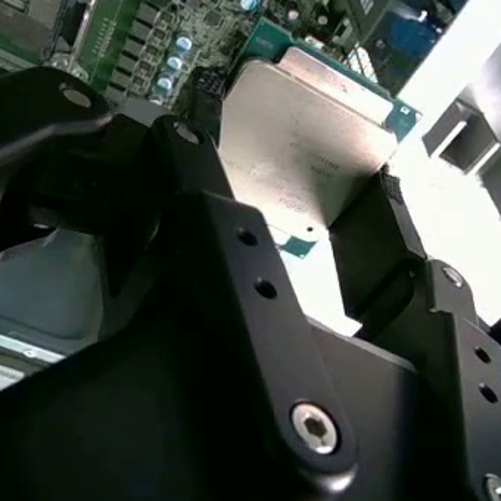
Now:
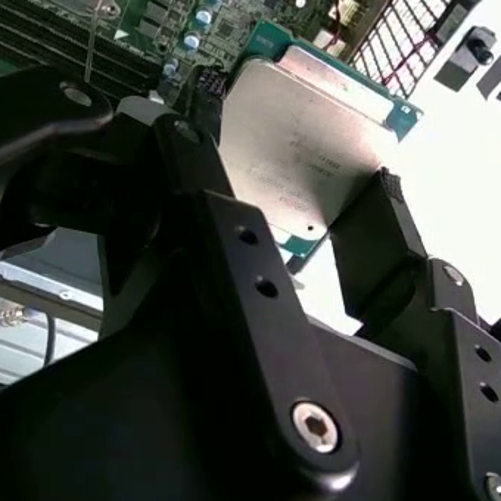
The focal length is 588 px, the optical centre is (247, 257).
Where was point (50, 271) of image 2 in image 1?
[15, 329]
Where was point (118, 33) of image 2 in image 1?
hidden
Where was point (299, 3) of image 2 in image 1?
hidden
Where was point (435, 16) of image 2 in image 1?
hidden
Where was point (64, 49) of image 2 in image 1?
hidden
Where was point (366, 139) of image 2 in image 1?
moved
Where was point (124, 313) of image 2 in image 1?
on the gripper
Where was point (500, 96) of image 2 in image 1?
[443, 154]
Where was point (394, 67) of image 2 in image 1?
hidden
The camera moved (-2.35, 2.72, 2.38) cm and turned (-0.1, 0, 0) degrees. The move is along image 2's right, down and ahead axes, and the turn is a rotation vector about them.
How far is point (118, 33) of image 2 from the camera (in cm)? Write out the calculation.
In image 1: hidden, so can't triangulate
Estimated depth ≈ 31.6 cm
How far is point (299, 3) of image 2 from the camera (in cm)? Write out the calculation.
In image 1: hidden, so can't triangulate
Estimated depth ≈ 29.3 cm
